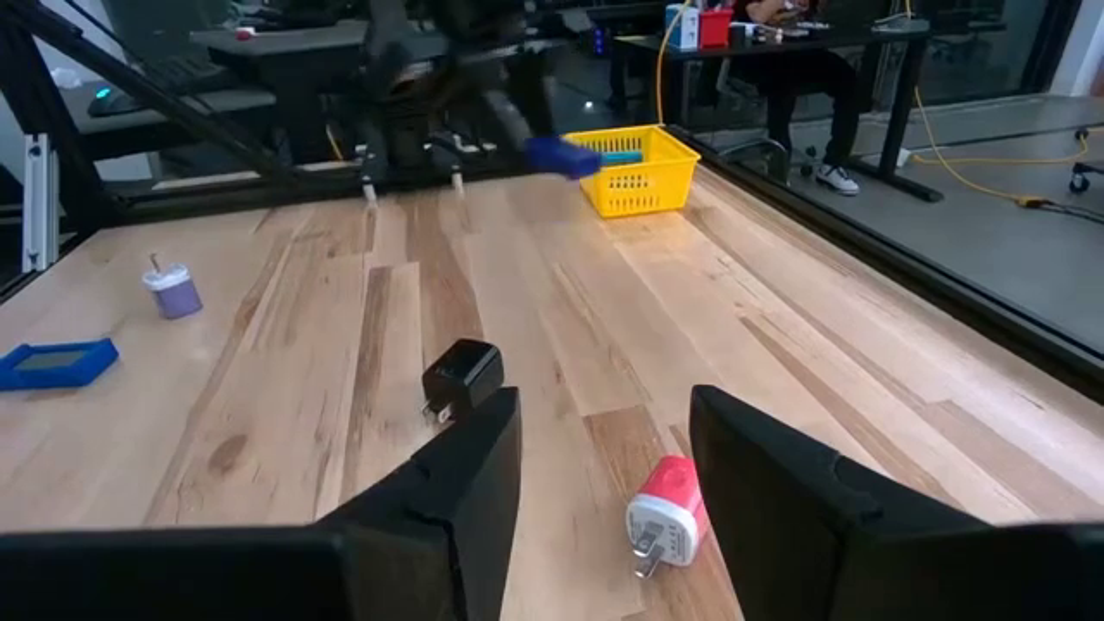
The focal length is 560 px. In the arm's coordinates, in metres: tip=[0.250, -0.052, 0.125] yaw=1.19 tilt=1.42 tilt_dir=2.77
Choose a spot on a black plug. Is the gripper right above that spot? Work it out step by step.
Black plug: at (459, 375)
Going straight down, the gripper lands: below the image
Error right in the image ≈ -0.075 m
Error up in the image ≈ 0.169 m
Image right, in the arm's axes = (cos(yaw), sin(yaw)) = (cos(1.19), sin(1.19)) = (0.372, 0.928)
Image up, in the arm's axes = (-sin(yaw), cos(yaw)) = (-0.928, 0.372)
Move = error right × image right + error up × image up = -0.075 × (0.372, 0.928) + 0.169 × (-0.928, 0.372) = (-0.185, -0.007) m
Goal = tip + move = (0.250, -0.052) + (-0.185, -0.007) = (0.065, -0.059) m
Distance to move = √((-0.185)² + (-0.007)²) = 0.185 m
Lined up (within 0.02 m)? 0.185 ≥ 0.02, so no
